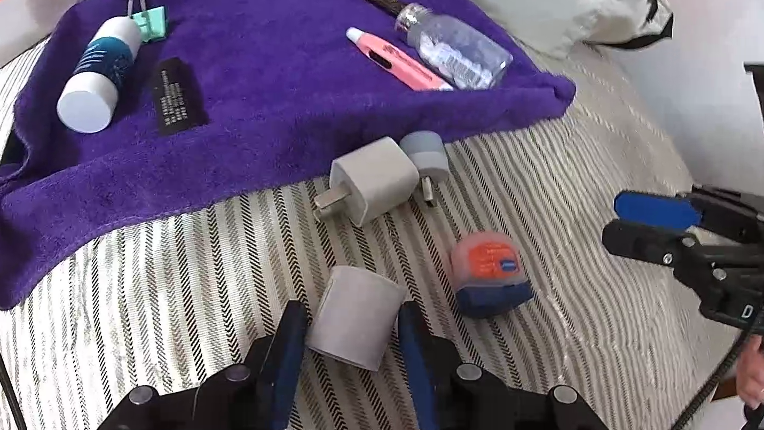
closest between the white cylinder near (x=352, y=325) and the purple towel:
The white cylinder.
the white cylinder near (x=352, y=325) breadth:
1.0 inches.
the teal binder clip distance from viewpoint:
6.6 inches.
